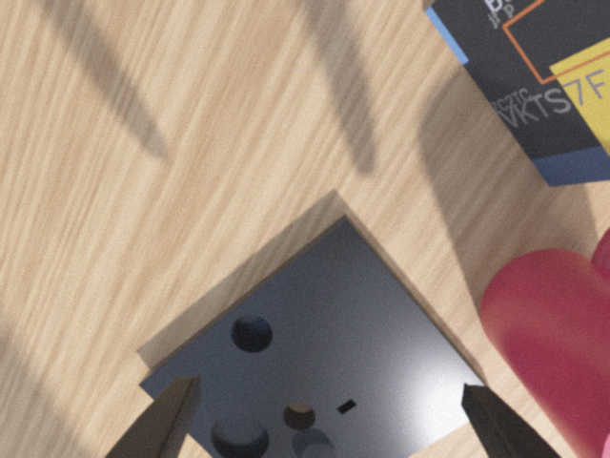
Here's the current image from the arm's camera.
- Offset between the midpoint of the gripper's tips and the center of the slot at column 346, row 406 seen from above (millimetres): 58 millimetres
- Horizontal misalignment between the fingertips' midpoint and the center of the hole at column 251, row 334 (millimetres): 44 millimetres
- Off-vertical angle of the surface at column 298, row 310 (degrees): 90 deg
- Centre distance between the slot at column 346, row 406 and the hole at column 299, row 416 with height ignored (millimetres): 27 millimetres
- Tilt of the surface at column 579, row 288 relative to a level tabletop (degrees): 90 deg
